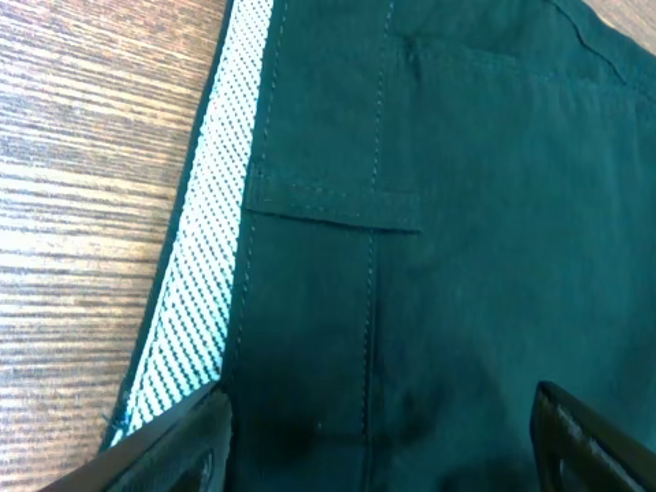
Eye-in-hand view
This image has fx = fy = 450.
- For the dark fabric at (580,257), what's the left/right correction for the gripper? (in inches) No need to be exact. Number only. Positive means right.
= 3
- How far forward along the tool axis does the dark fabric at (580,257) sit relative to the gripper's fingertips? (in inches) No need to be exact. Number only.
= 4
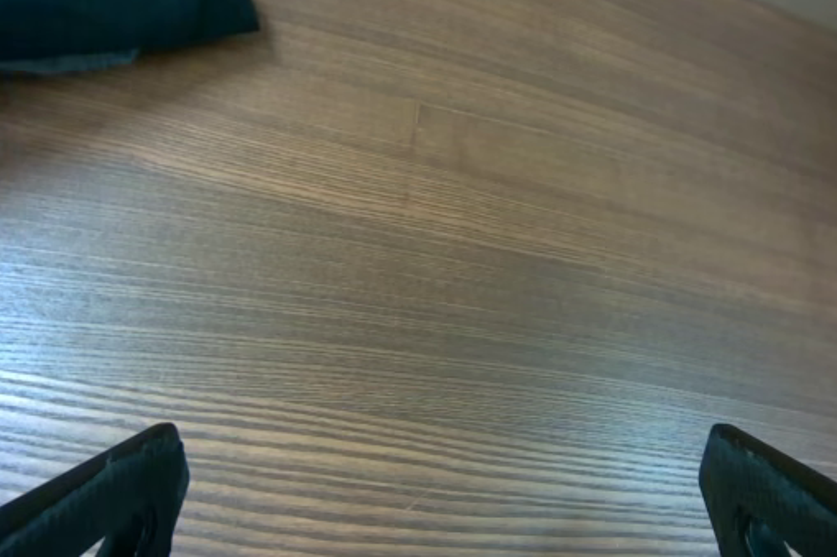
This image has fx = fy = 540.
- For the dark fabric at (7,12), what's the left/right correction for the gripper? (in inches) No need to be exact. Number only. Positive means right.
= -8
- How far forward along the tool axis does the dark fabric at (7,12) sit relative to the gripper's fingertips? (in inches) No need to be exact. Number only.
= 8
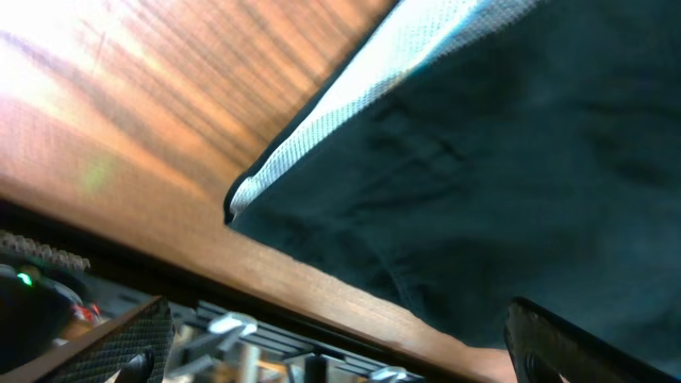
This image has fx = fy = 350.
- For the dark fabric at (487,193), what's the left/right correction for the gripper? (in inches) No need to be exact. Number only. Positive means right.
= 3
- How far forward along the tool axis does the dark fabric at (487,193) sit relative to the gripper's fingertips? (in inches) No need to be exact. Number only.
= 3
